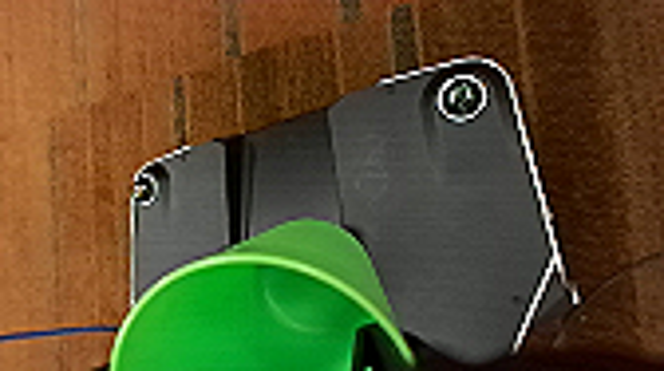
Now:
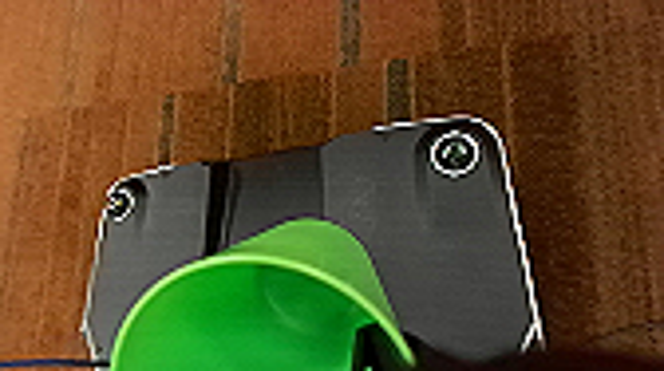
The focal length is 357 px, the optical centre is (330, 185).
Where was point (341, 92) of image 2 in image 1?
[346, 50]
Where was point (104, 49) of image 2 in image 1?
[109, 40]
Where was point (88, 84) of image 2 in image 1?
[100, 78]
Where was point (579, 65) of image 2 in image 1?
out of view
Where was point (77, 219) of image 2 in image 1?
[112, 208]
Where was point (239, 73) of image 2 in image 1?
[241, 45]
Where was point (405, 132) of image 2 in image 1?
[413, 81]
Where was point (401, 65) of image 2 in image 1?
[405, 12]
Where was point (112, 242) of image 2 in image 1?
[144, 226]
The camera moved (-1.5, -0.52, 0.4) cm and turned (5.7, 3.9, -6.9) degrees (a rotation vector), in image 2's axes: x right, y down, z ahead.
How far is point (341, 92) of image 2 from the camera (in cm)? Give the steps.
Same point in image 1: (346, 50)
Lens distortion: small
With the camera's turn undone = (346, 50) rotated by (-5.7, -3.9, 6.9) degrees = (335, 91)
Disparity in x = 335 − 341 = -6 px, too small to triangulate
Depth by eye ≈ 79.5 cm
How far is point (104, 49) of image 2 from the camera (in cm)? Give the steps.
Same point in image 1: (109, 40)
Lens distortion: small
With the camera's turn undone = (109, 40) rotated by (-5.7, -3.9, 6.9) degrees = (101, 48)
Disparity in x = 101 − 104 = -3 px, too small to triangulate
Depth by eye ≈ 109.7 cm
